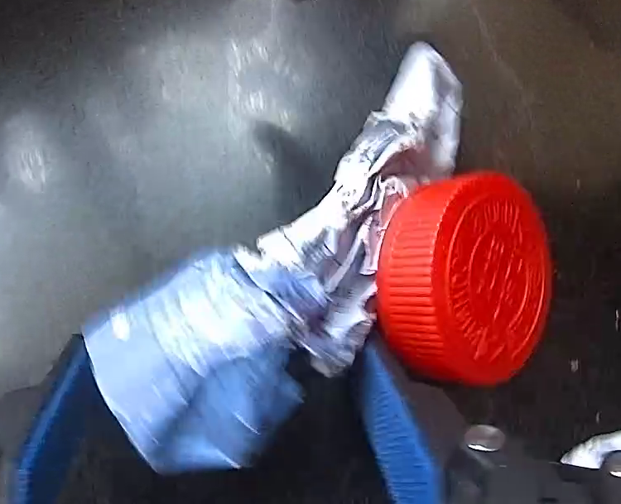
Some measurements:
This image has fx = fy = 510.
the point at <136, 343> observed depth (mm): 91
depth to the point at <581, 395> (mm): 131
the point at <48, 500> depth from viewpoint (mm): 72
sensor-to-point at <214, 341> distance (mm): 90
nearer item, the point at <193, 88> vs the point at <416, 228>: point at <416, 228>
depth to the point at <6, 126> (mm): 131
